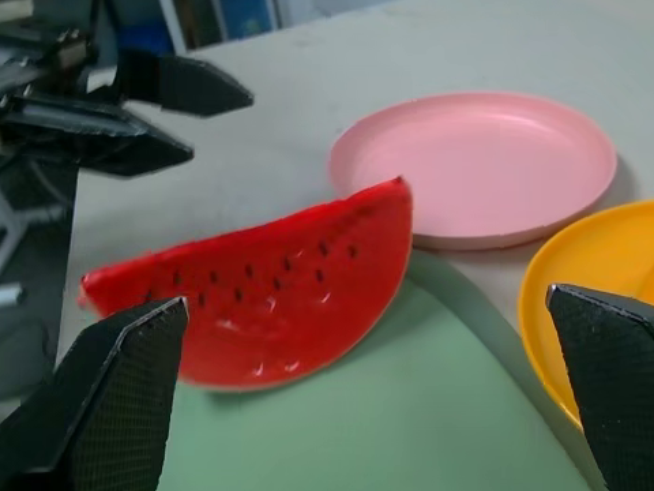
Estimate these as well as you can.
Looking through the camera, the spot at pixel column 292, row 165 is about 44 cm away.
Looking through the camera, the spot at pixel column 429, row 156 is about 41 cm away.
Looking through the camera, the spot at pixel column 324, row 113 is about 51 cm away.
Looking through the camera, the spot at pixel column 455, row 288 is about 30 cm away.
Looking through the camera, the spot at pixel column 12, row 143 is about 23 cm away.
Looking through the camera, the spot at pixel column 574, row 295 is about 9 cm away.
